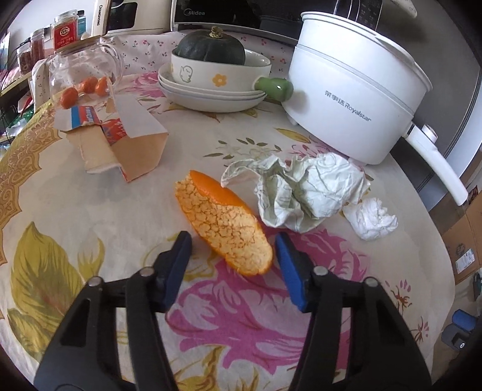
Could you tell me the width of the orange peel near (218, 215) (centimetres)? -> 3.6 cm
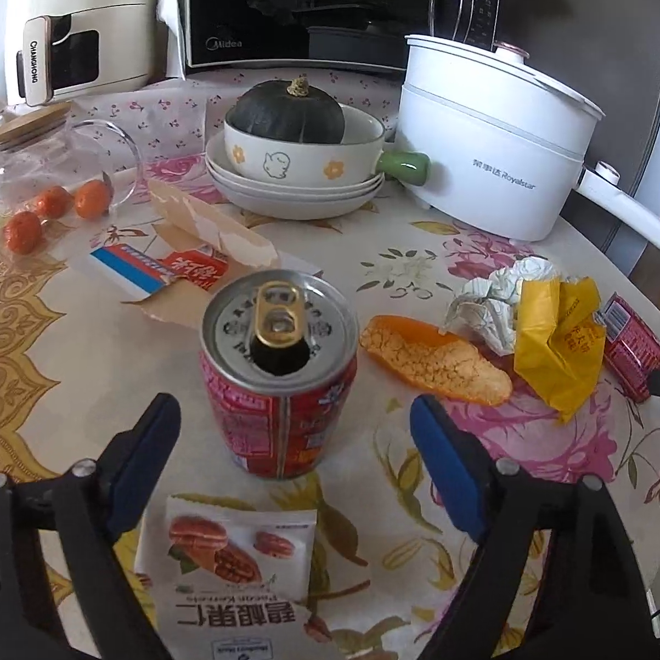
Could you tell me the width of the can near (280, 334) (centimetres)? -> 4.4 cm
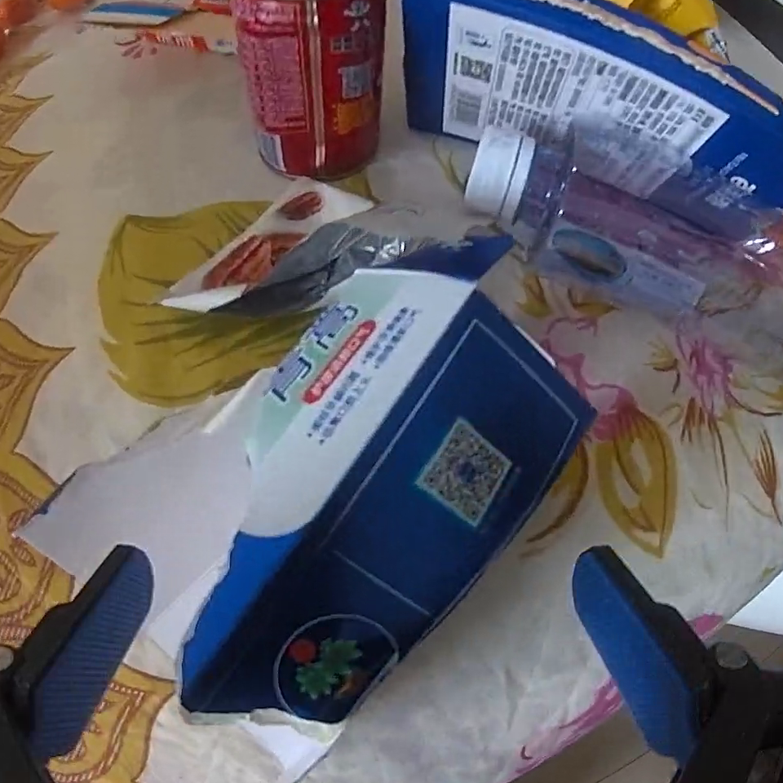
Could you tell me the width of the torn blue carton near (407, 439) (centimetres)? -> 5.2 cm
